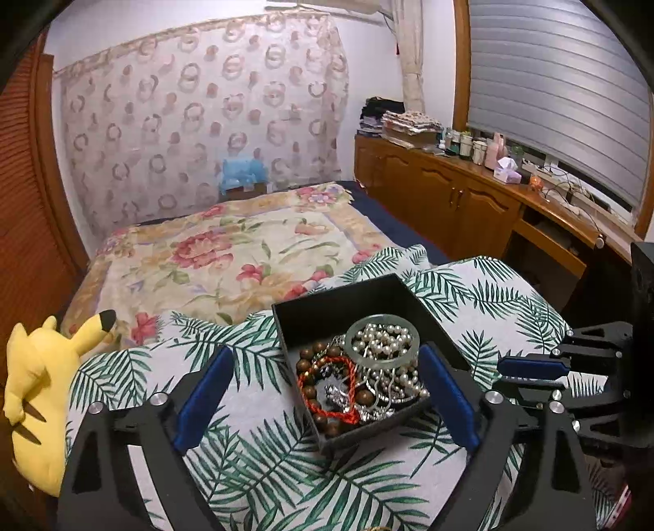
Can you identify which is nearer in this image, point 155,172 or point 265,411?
point 265,411

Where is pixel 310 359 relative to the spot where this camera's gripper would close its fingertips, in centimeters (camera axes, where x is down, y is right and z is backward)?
(4.1, -1.5, -9.5)

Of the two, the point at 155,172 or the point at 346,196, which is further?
the point at 155,172

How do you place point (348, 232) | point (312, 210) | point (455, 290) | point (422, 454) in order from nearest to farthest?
point (422, 454) → point (455, 290) → point (348, 232) → point (312, 210)

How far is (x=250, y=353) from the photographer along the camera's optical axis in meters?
0.240

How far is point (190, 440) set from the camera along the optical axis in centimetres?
6.1

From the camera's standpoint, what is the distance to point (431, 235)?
1.521 m

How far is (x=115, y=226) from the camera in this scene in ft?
4.774

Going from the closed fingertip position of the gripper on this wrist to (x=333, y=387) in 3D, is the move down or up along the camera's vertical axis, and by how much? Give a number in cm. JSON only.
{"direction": "down", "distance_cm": 5.6}

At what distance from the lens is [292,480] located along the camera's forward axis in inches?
5.77

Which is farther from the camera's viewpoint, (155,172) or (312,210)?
(155,172)

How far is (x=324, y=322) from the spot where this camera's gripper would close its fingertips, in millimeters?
114

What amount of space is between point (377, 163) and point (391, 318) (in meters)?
1.851

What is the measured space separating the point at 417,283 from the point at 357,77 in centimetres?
211.0

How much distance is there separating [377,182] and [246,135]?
109.3cm

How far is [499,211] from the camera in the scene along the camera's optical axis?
101.0 centimetres

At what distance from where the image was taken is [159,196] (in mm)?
1534

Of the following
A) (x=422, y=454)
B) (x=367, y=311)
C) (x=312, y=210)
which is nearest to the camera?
(x=422, y=454)

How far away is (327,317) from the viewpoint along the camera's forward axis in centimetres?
24.3

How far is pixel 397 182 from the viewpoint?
167.7 cm

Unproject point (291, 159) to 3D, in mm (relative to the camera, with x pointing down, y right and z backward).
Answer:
(-943, -283, -1837)

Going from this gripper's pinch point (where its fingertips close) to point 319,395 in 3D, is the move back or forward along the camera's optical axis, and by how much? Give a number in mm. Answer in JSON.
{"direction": "forward", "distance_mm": 75}

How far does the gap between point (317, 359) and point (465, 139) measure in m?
1.772

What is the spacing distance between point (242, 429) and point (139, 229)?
1.264 m

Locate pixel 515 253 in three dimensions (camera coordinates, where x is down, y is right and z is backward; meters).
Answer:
(-0.136, 1.021, -1.082)

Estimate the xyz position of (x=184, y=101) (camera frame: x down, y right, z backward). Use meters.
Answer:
(-1.240, -1.004, -1.228)

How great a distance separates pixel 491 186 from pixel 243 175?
1.638 m
